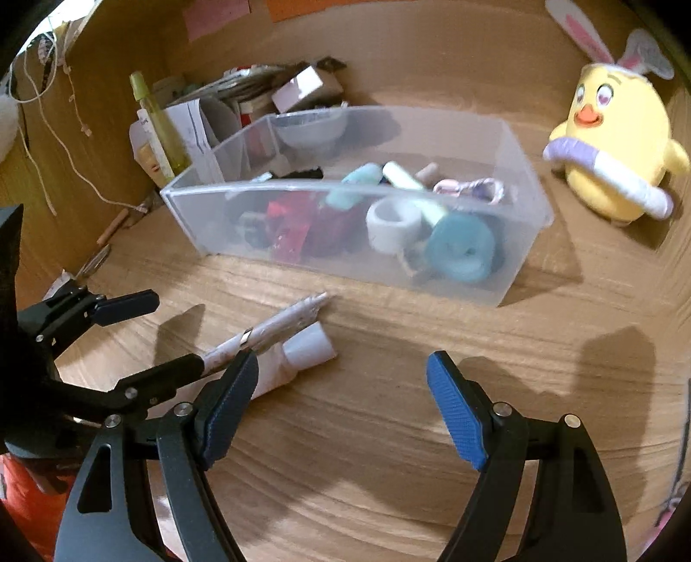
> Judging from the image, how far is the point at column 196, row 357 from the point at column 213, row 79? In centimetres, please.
48.2 centimetres.
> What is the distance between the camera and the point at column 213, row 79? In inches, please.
13.0 inches.
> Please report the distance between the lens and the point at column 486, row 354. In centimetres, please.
13.0 centimetres.
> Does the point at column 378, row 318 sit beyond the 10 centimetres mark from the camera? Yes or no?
Yes.
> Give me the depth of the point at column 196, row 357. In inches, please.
5.1 inches.
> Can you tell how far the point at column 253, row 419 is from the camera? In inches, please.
5.1 inches.
